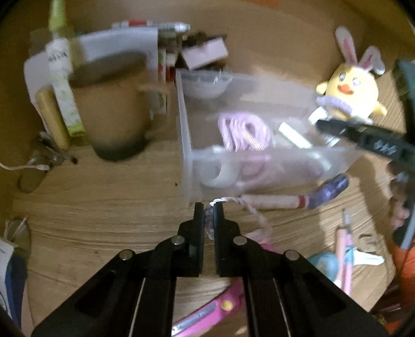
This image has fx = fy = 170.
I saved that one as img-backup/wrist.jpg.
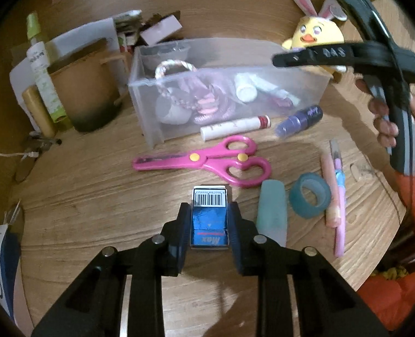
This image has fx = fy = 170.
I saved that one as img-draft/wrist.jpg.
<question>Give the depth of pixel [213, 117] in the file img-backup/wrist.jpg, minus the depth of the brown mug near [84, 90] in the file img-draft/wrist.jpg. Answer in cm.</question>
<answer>12.0 cm</answer>
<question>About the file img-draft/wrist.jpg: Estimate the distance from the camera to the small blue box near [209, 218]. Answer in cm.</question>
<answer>approx. 11.8 cm</answer>
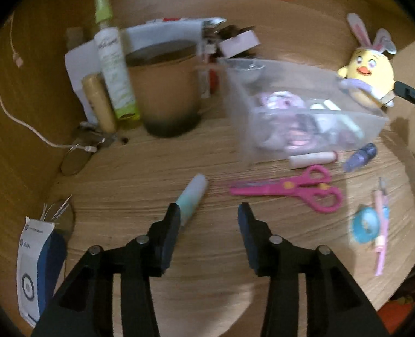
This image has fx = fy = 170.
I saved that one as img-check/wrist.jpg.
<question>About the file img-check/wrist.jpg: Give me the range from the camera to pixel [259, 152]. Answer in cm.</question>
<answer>approx. 16.7 cm</answer>
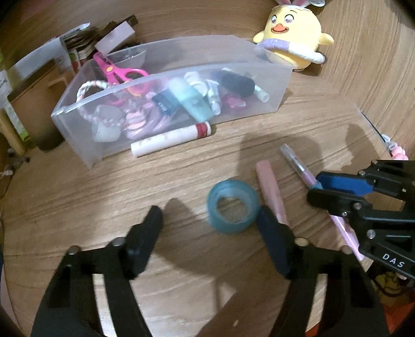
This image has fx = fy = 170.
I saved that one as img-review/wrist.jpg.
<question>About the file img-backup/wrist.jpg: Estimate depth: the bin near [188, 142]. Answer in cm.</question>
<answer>approx. 11.2 cm</answer>
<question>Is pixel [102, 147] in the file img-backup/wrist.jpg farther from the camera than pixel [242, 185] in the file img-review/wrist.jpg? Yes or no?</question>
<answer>yes</answer>
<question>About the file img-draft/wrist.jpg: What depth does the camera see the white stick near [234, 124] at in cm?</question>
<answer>approx. 17.6 cm</answer>
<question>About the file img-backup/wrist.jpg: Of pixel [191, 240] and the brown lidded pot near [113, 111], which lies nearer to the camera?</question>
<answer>pixel [191, 240]</answer>
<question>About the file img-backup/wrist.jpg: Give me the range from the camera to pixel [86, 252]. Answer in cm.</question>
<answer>approx. 11.7 cm</answer>
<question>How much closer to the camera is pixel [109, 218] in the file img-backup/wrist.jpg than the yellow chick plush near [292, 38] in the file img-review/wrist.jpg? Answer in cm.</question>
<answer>9.2 cm</answer>
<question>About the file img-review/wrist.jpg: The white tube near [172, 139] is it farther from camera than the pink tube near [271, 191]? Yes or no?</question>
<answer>yes</answer>
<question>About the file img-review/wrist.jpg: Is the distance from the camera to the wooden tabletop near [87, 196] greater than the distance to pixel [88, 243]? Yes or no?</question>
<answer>yes</answer>
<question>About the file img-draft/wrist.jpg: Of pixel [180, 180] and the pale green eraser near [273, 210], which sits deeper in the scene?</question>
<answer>pixel [180, 180]</answer>
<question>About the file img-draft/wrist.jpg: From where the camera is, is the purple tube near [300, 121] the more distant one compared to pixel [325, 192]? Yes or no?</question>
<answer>yes</answer>
